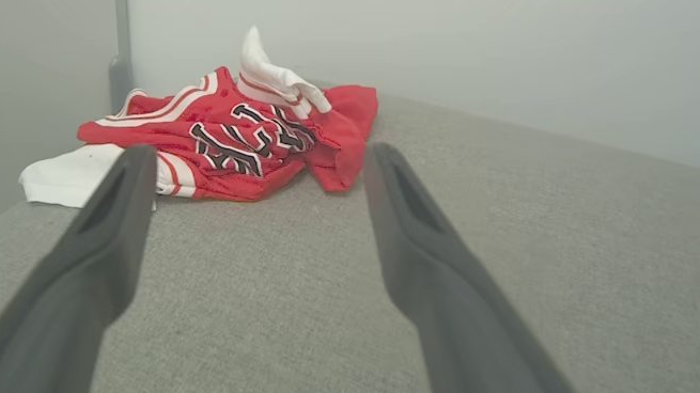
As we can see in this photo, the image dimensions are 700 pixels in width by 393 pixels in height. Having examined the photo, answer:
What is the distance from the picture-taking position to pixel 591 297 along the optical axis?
32.7cm

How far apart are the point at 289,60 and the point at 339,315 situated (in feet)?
1.92

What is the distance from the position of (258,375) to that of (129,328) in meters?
0.07

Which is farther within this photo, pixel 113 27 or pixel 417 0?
pixel 113 27

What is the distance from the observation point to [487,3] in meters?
0.67

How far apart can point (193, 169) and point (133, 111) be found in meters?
0.13

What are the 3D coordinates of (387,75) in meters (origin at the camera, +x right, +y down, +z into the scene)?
(0.053, -0.177, 0.762)

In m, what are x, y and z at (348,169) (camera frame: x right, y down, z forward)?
(-0.002, -0.019, 0.370)

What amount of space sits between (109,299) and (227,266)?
0.790 feet

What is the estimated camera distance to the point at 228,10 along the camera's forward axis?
794 millimetres

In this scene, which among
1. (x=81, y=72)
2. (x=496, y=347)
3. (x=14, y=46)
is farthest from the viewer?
(x=81, y=72)

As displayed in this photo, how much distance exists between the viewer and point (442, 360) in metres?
0.07

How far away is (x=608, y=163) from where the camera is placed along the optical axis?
48.2cm

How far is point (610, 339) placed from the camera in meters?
0.30

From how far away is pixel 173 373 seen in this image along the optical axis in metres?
0.26

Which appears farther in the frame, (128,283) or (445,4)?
(445,4)

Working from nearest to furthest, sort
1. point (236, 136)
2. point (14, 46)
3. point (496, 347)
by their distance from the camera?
point (496, 347), point (236, 136), point (14, 46)

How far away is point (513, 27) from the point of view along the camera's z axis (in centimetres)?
67.4

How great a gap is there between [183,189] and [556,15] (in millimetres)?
520

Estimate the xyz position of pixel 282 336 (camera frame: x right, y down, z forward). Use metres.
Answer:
(-0.036, 0.073, 0.280)

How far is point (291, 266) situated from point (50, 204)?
0.19m

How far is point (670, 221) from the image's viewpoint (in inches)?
15.97

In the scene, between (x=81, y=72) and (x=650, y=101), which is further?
(x=81, y=72)
